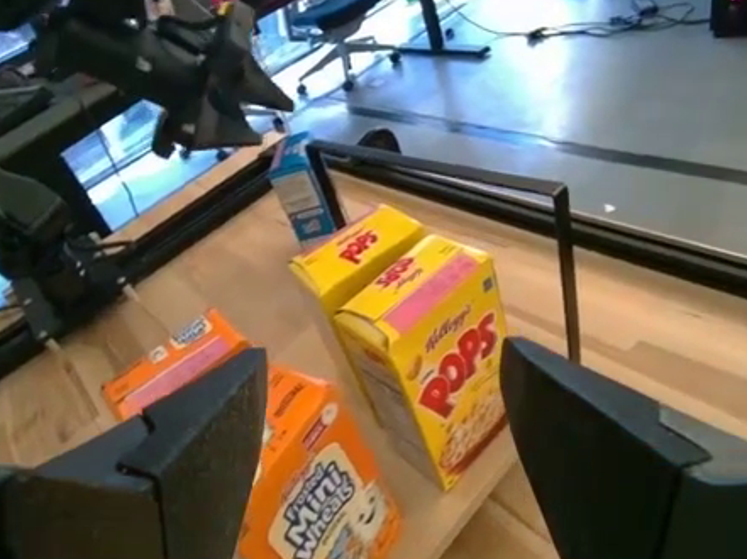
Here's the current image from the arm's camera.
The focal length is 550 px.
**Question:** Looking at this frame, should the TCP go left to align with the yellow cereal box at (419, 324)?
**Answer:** no

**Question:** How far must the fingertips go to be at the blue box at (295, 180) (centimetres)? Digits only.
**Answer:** 44.4

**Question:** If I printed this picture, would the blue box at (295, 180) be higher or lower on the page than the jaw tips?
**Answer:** higher

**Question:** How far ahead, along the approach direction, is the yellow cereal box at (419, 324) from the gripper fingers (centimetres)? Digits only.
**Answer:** 13.2

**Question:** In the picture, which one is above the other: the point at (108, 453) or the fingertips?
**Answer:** the fingertips

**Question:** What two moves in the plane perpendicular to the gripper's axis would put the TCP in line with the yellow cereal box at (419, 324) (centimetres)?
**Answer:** right by 3.0, down by 5.8

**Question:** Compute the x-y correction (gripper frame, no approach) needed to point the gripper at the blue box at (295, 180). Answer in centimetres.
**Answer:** left by 4.6, down by 5.5

